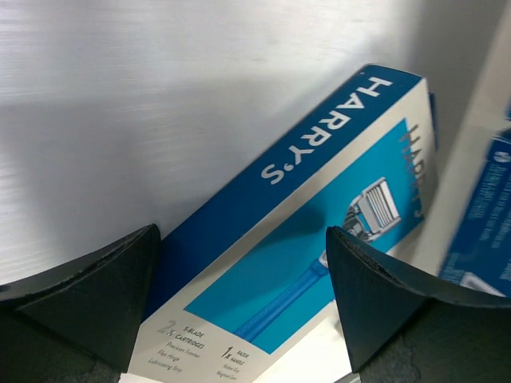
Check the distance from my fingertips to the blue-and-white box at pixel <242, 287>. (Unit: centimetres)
~2.7 centimeters
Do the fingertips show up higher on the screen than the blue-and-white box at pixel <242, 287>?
yes
